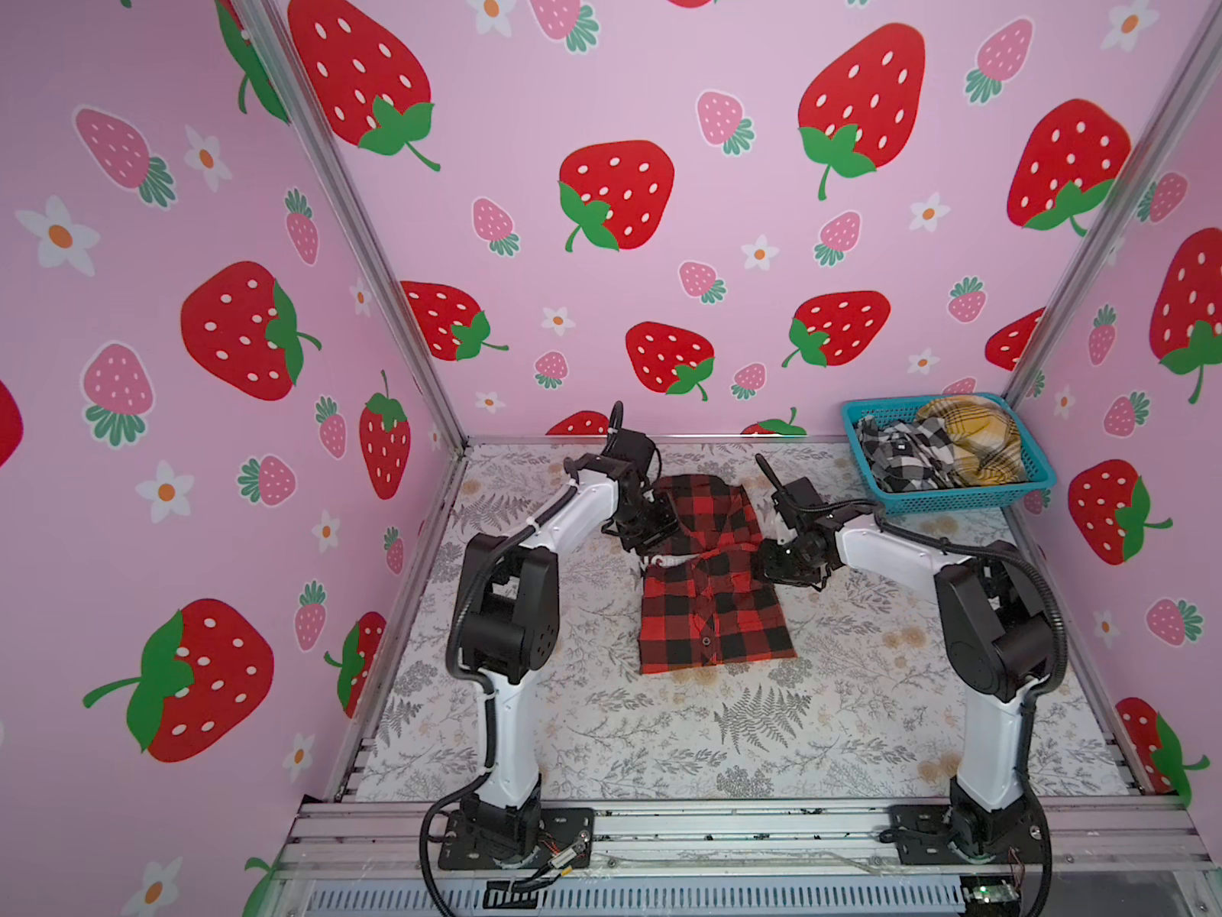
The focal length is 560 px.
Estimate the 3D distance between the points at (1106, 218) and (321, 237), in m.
1.203
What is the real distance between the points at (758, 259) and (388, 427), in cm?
72.7
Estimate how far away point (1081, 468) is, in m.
0.974
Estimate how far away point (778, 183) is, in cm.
87.0
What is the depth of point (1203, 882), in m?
0.728
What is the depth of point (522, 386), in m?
1.164
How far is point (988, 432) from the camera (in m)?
1.083
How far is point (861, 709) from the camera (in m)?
0.868
